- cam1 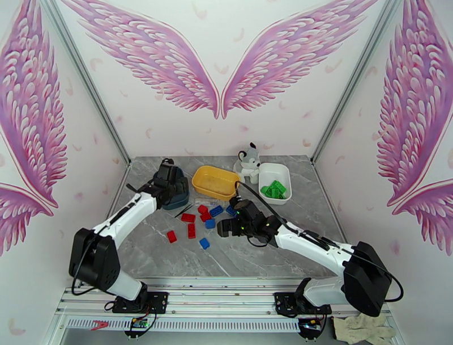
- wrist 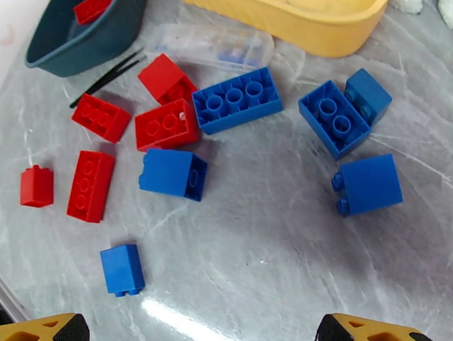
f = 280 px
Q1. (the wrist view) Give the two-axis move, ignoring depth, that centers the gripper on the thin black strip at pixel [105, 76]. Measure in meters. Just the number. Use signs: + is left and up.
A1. (+0.109, +0.080)

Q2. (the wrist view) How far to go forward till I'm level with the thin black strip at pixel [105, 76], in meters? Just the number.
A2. 0.248

